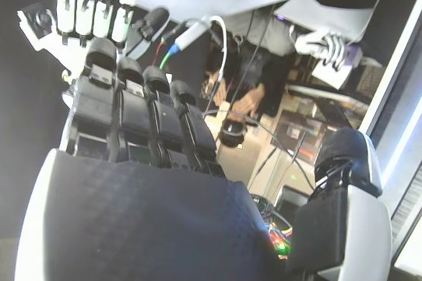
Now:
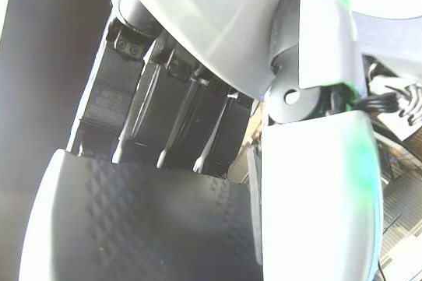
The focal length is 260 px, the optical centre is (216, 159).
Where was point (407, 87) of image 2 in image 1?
[323, 38]
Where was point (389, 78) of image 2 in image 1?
[308, 34]
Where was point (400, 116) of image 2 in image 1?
[324, 65]
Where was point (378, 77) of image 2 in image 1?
[300, 37]
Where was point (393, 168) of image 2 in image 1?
[351, 120]
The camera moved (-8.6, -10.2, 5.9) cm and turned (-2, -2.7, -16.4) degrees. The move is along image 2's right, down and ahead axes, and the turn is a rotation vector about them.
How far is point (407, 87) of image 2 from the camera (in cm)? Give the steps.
Same point in image 1: (323, 38)
Lens distortion: too large to triangulate
Depth by eye ≈ 84.6 cm
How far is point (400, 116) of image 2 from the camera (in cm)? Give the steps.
Same point in image 1: (324, 65)
Lens distortion: small
With the camera's turn undone = (324, 65) rotated by (2, 2.7, 16.4) degrees = (364, 90)
Shift in x = 364 - 400 = -36 px
Pixels from centre = 364 - 216 = 148 px
Depth = (focal length × move right - pixels from centre × move ahead) / shift = (260 × (-8.6) - 148 × 5.9) / (-36) = (-2236 - 873.2) / (-36) = -3109.2 / (-36) = 86.4 cm
